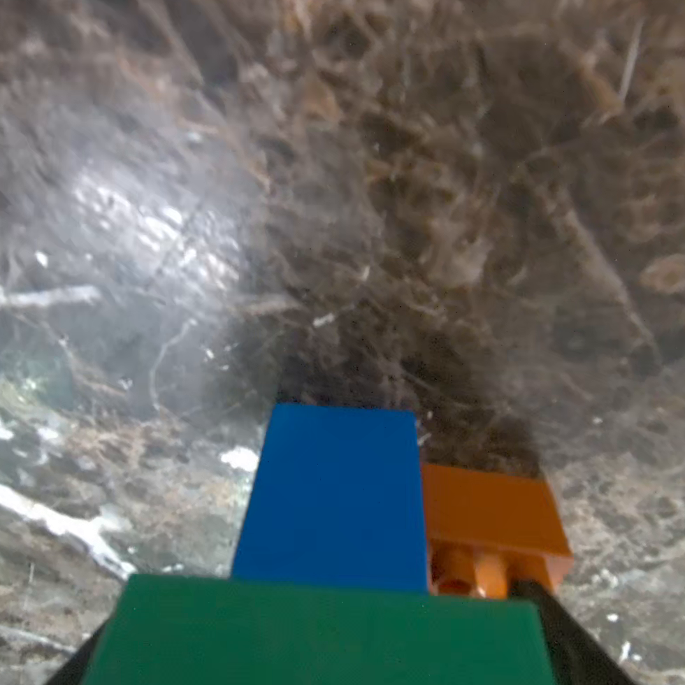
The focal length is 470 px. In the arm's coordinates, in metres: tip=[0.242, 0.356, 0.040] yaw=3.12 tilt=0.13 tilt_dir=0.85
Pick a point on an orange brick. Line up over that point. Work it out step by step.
Orange brick: pixel (495, 526)
Going straight down, the gripper lands at: (351, 489)
Error right in the picture: about 0.032 m
Error up in the picture: about 0.009 m (measured parallel to the ground, though from here the point appears below the landing spot)
Picture right, in the arm's axes = (cos(yaw), sin(yaw)) = (cos(3.12), sin(3.12)) = (-1.000, 0.022)
Picture up, in the arm's axes = (-sin(yaw), cos(yaw)) = (-0.022, -1.000)
Move = error right * picture right + error up * picture up = 0.032 * (-1.000, 0.022) + 0.009 * (-0.022, -1.000) = (-0.032, -0.008) m
Goal = tip + move = (0.242, 0.356) + (-0.032, -0.008) = (0.210, 0.348) m
Length of the move = sqrt((-0.032)^2 + (-0.008)^2) = 0.033 m
Already lined up (within 0.02 m)? 0.033 >= 0.02, so no
